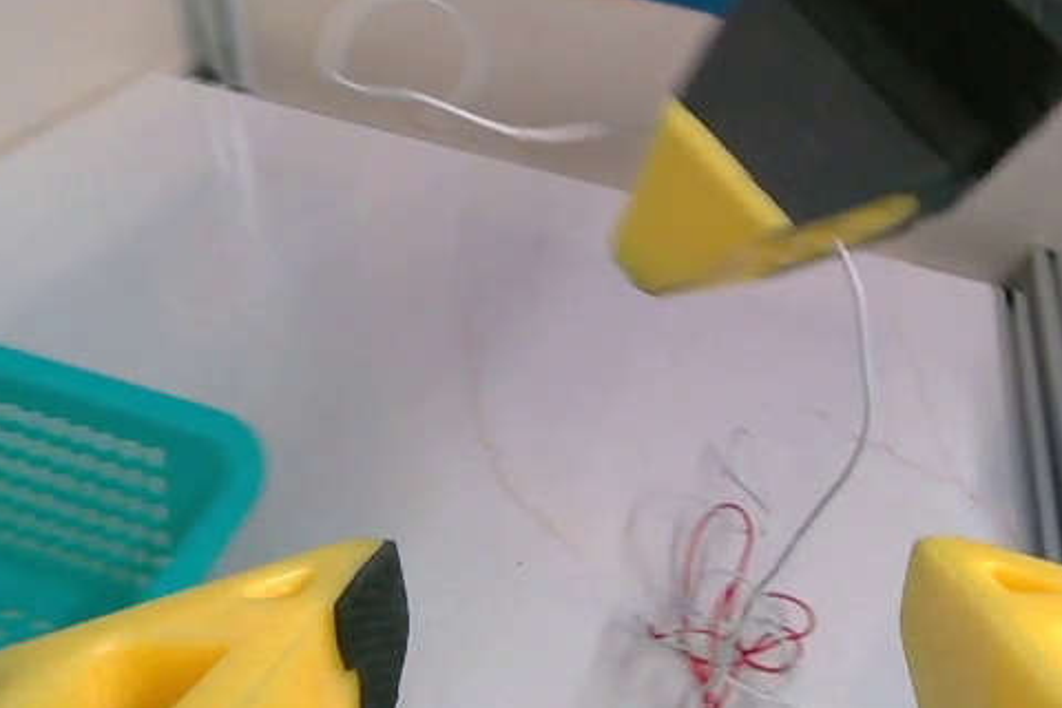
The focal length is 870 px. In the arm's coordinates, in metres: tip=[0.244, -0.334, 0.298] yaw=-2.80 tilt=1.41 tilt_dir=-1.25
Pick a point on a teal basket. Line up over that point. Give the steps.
Teal basket: at (89, 494)
Spot straight below the gripper: below the image
Gap right in the image: about -0.200 m
Gap up in the image: about 0.169 m
Image right, in the arm's axes = (cos(yaw), sin(yaw)) = (cos(-2.80), sin(-2.80)) = (-0.942, -0.335)
Image up, in the arm's axes = (-sin(yaw), cos(yaw)) = (0.335, -0.942)
Move = gap right * image right + gap up * image up = -0.200 * (-0.942, -0.335) + 0.169 * (0.335, -0.942) = (0.245, -0.092) m
New position = tip + move = (0.244, -0.334) + (0.245, -0.092) = (0.489, -0.426) m
Distance to move = sqrt(0.245^2 + (-0.092)^2) = 0.262 m
Lined up before the move (within 0.02 m)? 0.262 >= 0.02, so no
